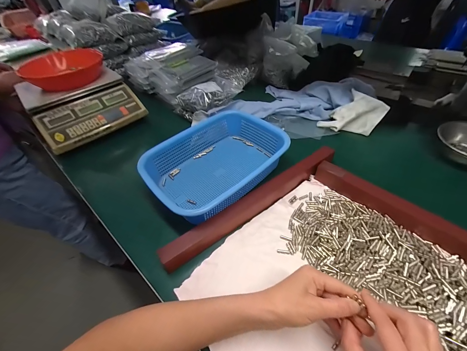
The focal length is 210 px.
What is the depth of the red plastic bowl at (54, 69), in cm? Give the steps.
Opposite edges: (17, 74), (103, 63)
Real size ≈ 27.3 cm
Apparent size = √((103 - 17)² + (74 - 63)²) = 87 px
Depth = focal length × real size / apparent size = 210 × 27.3 / 87 = 65.9 cm
